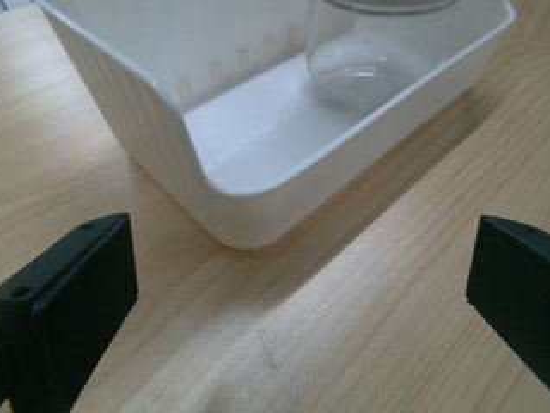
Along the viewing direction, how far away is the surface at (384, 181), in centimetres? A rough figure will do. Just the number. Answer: 21
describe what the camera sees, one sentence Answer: A white plastic bin with a clear round container inside sits on a light wood-grain surface, with two black gripper fingers at the sides of the view.
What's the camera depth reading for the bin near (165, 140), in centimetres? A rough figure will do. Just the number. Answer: 14
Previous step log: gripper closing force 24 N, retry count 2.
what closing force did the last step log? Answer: 24 N
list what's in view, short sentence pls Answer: There's a white bin, a clear round container, a wood-grain surface and two black gripper fingers.
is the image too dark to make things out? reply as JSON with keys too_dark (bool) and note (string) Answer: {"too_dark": false, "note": "lighting is fine, image is a bit soft and grainy"}
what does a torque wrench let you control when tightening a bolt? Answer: the torque applied
